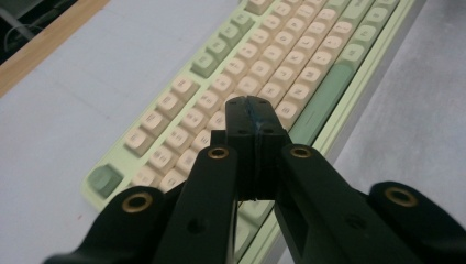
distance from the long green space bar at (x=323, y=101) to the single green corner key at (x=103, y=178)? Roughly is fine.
7 inches
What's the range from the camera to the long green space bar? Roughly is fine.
7 inches
